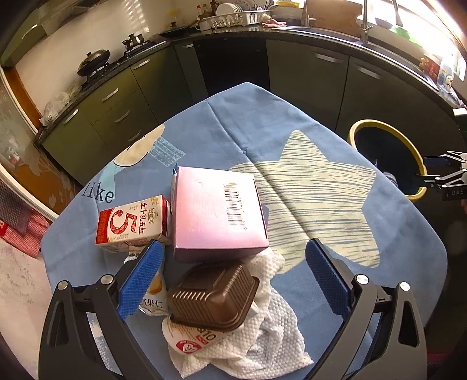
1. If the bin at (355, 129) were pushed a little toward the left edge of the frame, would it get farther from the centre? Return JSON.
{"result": "no"}
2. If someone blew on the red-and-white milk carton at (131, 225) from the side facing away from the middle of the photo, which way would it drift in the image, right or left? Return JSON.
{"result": "right"}
